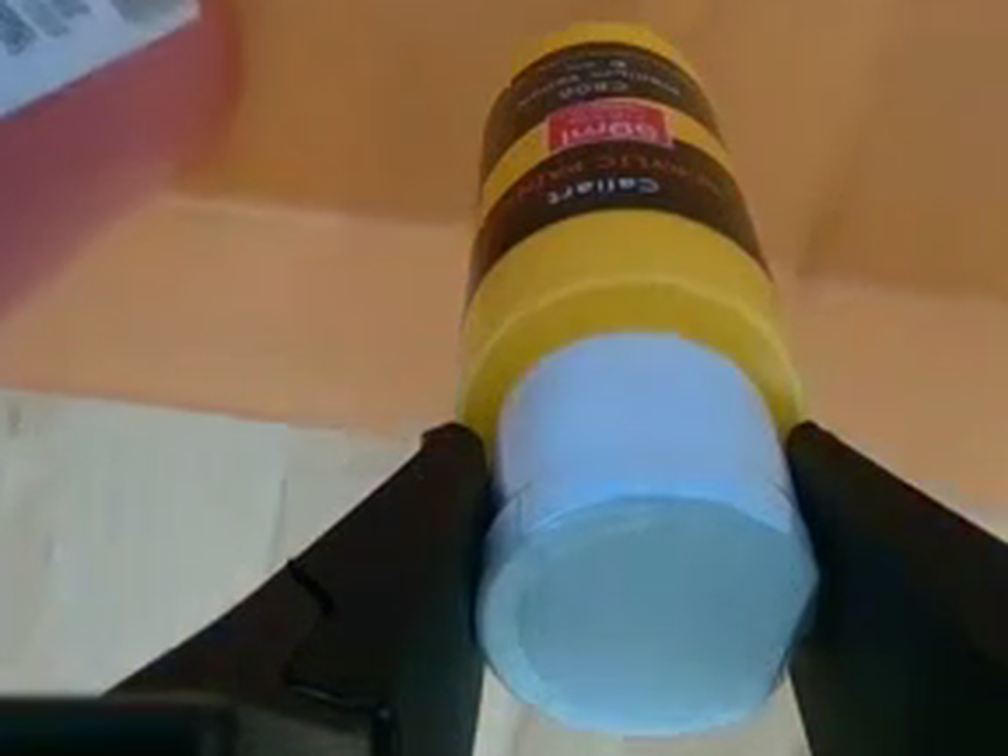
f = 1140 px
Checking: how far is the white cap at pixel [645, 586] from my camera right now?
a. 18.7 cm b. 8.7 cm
b. 8.7 cm
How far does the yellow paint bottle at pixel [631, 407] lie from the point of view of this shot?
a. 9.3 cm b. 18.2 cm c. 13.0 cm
a. 9.3 cm
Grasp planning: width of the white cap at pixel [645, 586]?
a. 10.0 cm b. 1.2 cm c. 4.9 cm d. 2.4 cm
d. 2.4 cm
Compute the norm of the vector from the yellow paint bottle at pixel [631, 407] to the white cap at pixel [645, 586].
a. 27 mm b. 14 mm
b. 14 mm
